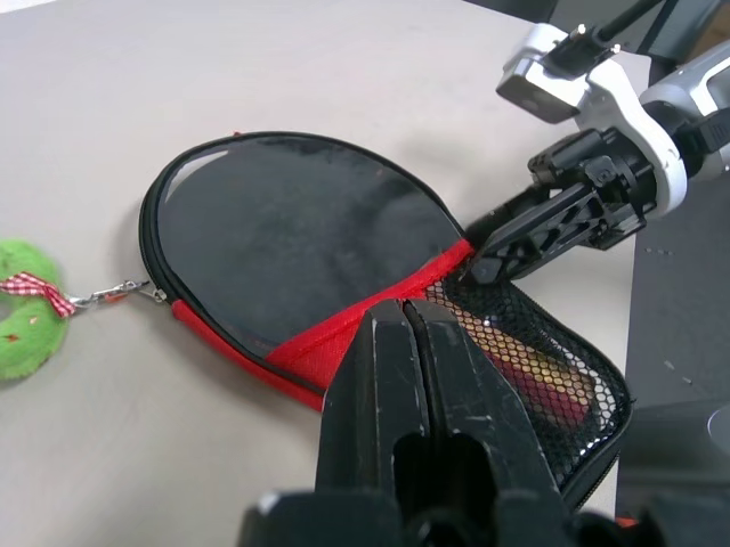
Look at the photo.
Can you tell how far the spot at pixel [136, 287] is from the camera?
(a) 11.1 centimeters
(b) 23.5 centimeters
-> b
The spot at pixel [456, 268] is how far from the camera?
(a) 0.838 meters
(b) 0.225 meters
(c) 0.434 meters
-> b
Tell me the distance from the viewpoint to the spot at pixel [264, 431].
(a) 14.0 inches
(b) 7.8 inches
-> b
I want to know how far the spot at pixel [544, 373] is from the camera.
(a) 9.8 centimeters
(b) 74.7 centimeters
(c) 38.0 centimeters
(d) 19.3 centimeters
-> d
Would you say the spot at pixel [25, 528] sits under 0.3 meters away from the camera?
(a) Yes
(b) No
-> a
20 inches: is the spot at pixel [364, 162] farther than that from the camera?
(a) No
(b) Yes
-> a
